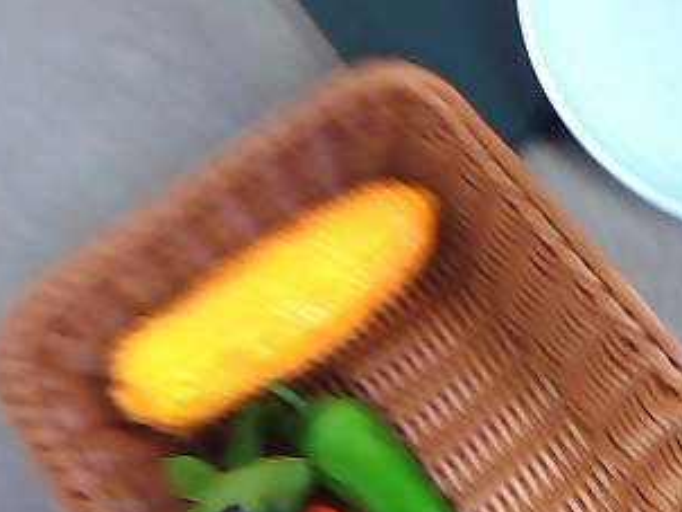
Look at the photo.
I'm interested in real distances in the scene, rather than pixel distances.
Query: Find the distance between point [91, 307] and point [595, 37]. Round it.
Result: I'd say 23 cm.
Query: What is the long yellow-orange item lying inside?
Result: Basket
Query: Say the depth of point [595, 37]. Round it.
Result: Its depth is about 44 cm.
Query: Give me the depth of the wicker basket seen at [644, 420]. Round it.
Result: It's roughly 36 cm from the lens.
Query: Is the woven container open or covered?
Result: Open, with no lid
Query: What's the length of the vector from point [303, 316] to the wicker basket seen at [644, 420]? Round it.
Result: Close to 13 cm.
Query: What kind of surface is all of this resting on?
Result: It is resting on a plain grey surface.
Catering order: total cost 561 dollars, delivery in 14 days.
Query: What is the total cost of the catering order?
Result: The total cost of the catering order is 561 dollars.
